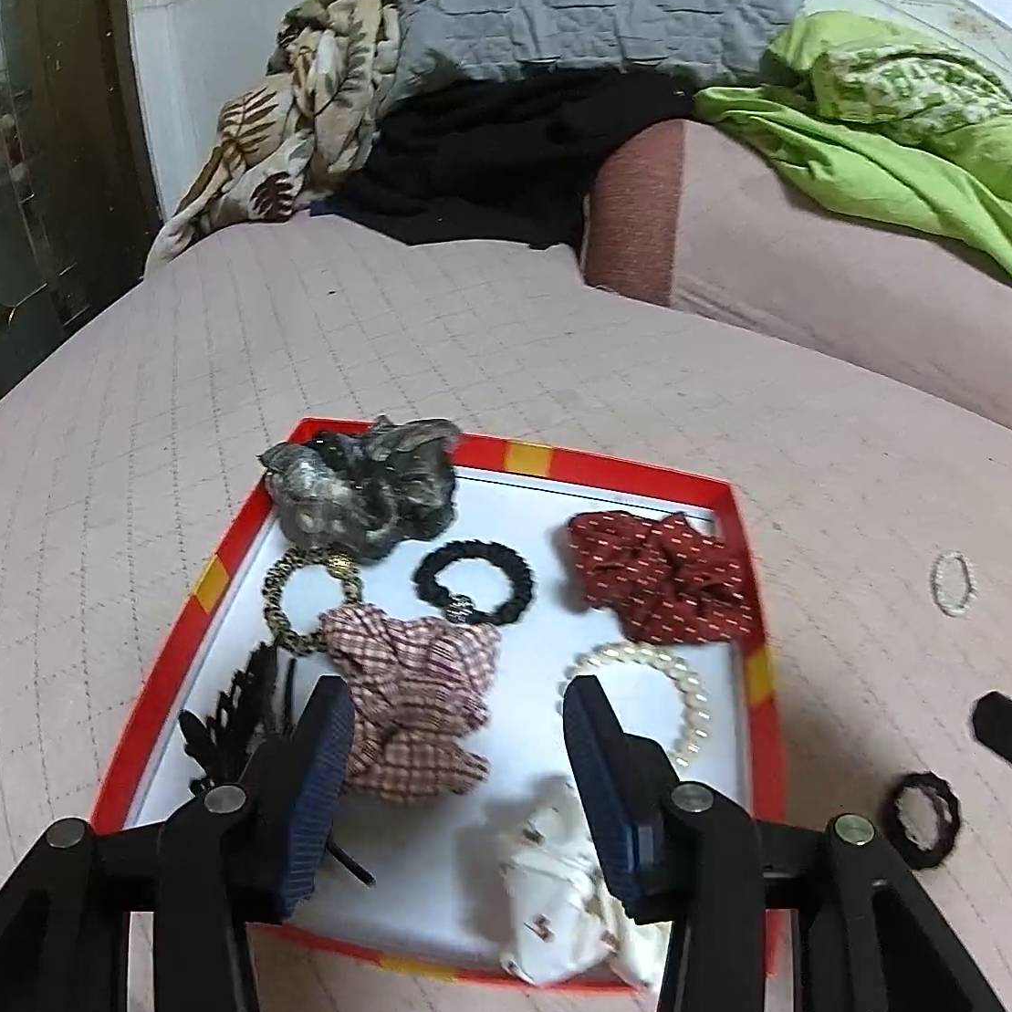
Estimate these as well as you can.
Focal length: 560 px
how wide the grey scrunchie at (364, 494) is?
a) 6.0cm b) 9.1cm
Answer: b)
Estimate the real-world distance between the red-rimmed white tray at (610, 465) and the plaid scrunchie at (414, 704).
a) 27.4cm b) 12.2cm c) 18.3cm
Answer: c)
Need depth of the white scrunchie at (564, 892) from the camera.
a) 7.6cm b) 15.0cm
Answer: b)
How far is the pink bolster from where the picture was taken?
a) 72.5cm b) 47.0cm c) 30.5cm
Answer: b)
Which is farther out, the plaid scrunchie at (414, 704) or the red dotted scrunchie at (667, 575)?
a) the plaid scrunchie b) the red dotted scrunchie
Answer: b)
